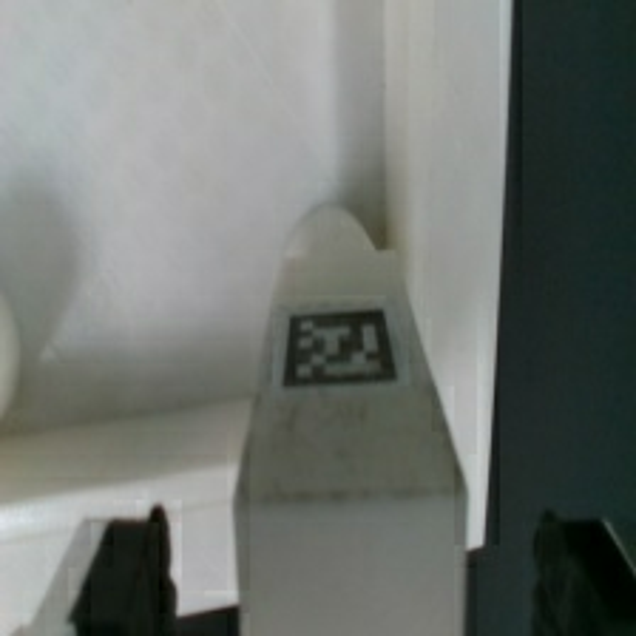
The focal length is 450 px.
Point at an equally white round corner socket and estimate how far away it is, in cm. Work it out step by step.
Pixel: (330, 234)
Edges: (293, 231), (364, 231)
Apparent span = 364 - 293 = 71 px
Physical span ≈ 2.2 cm
Distance = focal length · physical span / apparent span = 450 · 2.2 / 71 = 13.9 cm
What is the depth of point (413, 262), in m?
0.124
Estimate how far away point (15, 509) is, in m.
0.125
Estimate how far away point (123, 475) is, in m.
0.129
